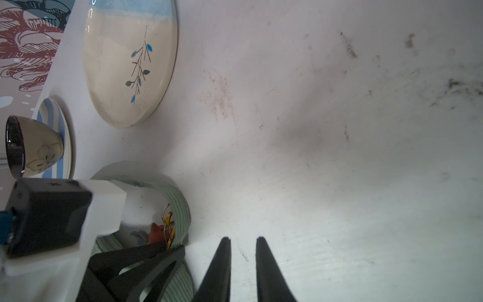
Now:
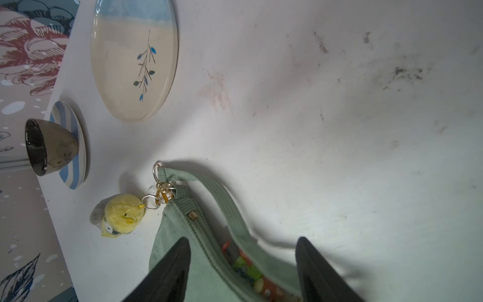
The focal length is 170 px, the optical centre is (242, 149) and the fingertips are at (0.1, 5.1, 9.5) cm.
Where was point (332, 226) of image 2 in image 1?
[356, 272]
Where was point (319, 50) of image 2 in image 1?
[346, 55]
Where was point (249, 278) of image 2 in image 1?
out of view
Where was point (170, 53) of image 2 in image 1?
[167, 51]
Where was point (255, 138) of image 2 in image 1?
[261, 155]
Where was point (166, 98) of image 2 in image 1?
[160, 101]
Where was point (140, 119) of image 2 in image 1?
[130, 123]
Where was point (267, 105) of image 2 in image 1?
[277, 117]
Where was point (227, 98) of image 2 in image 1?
[230, 105]
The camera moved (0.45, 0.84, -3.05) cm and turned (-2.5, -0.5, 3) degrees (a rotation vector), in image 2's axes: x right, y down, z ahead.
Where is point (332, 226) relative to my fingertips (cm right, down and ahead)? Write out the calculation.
In image 1: (356, 272)
Lens distortion: small
Corrected for the turn = (356, 272) rotated by (2.5, 0.5, -3) degrees = (361, 256)
Disparity in y = 256 − 226 = 30 px
Pixels from centre = 256 − 149 = 107 px
Depth = (focal length × move down − pixels from centre × move ahead) ÷ disparity = (170 × 0.84 − 107 × (-3.05)) ÷ 30 = (142.8 − (-326.35)) ÷ 30 = 469.15 ÷ 30 = 15.6 cm
Right of the camera ≈ 8.3 cm
Down from the camera ≈ 6.6 cm
Offset = (right, down, depth) − fingertips = (8.3, 6.6, 15.6) − (0.1, 5.1, 9.5) = (8.2, 1.5, 6.1) cm
Would the fingertips close on that exact spot? no
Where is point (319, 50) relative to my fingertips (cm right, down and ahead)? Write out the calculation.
In image 1: (346, 55)
Lens distortion: small
Corrected for the turn = (346, 55) rotated by (2.5, 0.5, -3) degrees = (345, 39)
Disparity in x = 345 − 319 = 26 px
Pixels from centre = 345 − 242 = 103 px
Depth = (focal length × move right − pixels from centre × move ahead) ÷ disparity = (170 × 0.45 − 103 × (-3.05)) ÷ 26 = (76.5 − (-314.15)) ÷ 26 = 390.65 ÷ 26 = 15.0 cm
Right of the camera ≈ 6.8 cm
Down from the camera ≈ -8.1 cm
Offset = (right, down, depth) − fingertips = (6.8, -8.1, 15.0) − (0.1, 5.1, 9.5) = (6.7, -13.2, 5.5) cm
Would the fingertips close on that exact spot? no
